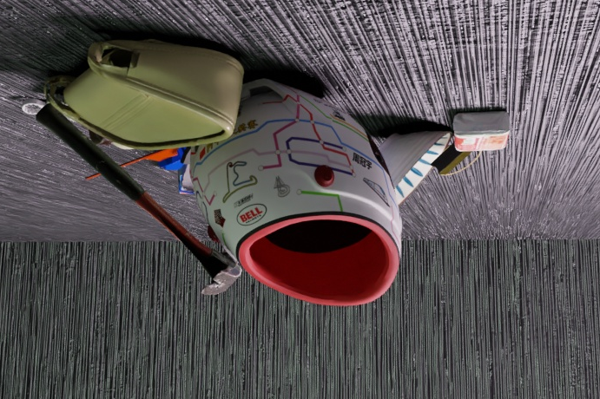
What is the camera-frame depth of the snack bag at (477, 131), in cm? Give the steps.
Opposite edges: (452, 130), (510, 130)
Actual size parallel to the image plane ≈ 8.5 cm
Size in pixels = 510 - 452 = 58 px
Focal length ≈ 800 px
Depth = focal length × actual size / size in pixels = 800 × 8.5 / 58 = 117.2 cm
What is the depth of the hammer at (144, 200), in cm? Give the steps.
Opposite edges: (35, 117), (230, 286)
Actual size parallel to the image plane ≈ 32.3 cm
Size in pixels = √((230 - 35)² + (286 - 117)²) = 258 px
Depth = focal length × actual size / size in pixels = 800 × 32.3 / 258 = 100.2 cm
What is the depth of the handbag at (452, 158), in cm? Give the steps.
Opposite edges: (431, 165), (480, 153)
Actual size parallel to the image plane ≈ 8.3 cm
Size in pixels = √((480 - 431)² + (165 - 153)²) = 50 px
Depth = focal length × actual size / size in pixels = 800 × 8.3 / 50 = 132.8 cm
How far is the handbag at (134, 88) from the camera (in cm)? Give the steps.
Opposite edges: (54, 85), (237, 113)
Actual size parallel to the image plane ≈ 21.7 cm
Size in pixels = √((237 - 54)² + (113 - 85)²) = 185 px
Depth = focal length × actual size / size in pixels = 800 × 21.7 / 185 = 93.8 cm
